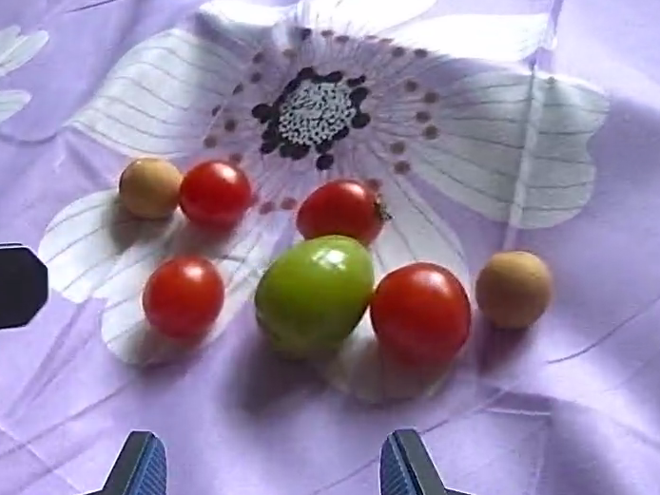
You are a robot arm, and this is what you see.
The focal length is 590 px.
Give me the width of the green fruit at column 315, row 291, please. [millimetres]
37 millimetres
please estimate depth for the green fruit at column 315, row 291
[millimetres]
173 millimetres
